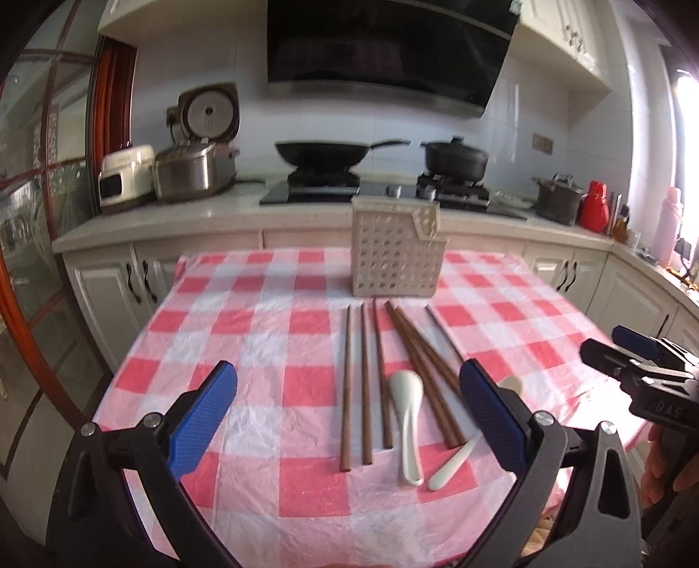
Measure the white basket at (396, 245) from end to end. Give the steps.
True span ≈ 16.3 cm
Edge pixels: (399, 295), (400, 199)
Span in pixels = √((400 − 399)² + (295 − 199)²) = 96 px
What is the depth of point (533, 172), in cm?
114.6
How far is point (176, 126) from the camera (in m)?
0.845
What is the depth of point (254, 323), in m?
0.361
